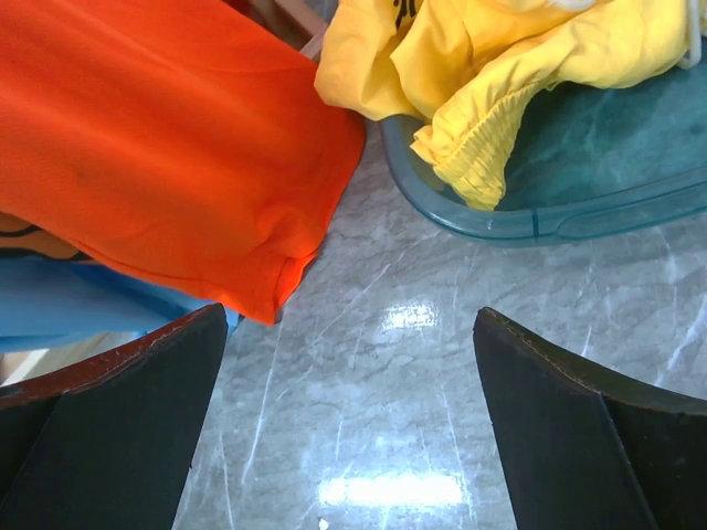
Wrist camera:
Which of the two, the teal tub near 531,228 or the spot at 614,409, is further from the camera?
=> The teal tub near 531,228.
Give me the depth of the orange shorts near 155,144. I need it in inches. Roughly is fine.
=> 10 inches.
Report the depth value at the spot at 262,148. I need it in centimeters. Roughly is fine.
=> 32 centimeters.
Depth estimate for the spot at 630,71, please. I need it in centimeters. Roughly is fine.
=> 25 centimeters.
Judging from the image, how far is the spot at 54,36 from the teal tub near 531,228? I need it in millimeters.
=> 255 millimeters.
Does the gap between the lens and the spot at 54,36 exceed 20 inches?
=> No.
